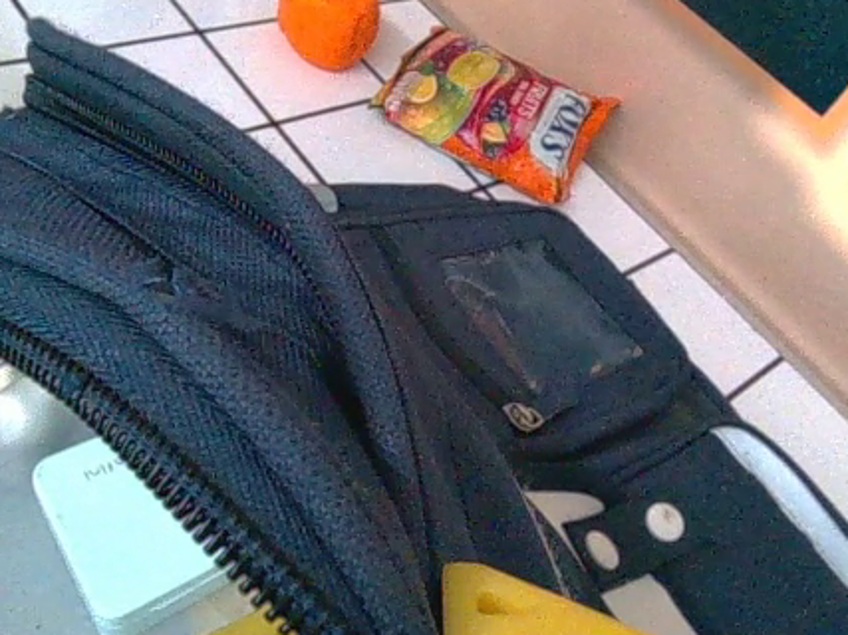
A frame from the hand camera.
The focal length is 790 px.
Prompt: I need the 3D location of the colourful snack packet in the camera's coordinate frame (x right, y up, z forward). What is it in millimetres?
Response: (41, 150, 520)

